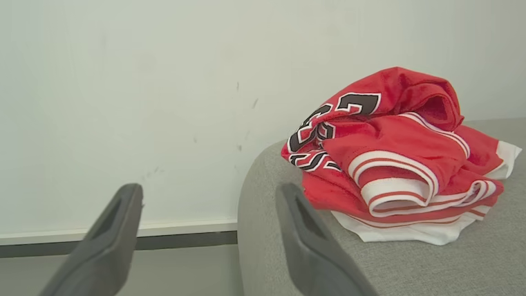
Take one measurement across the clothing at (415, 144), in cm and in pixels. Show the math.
Real span: about 15.7 cm
Edges: (342, 224), (457, 100)
Span in the image = sqrt((457 - 342)^2 + (224 - 100)^2) = 169 px
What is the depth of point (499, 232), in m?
0.285
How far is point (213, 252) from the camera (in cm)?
79.1
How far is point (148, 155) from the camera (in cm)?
68.6
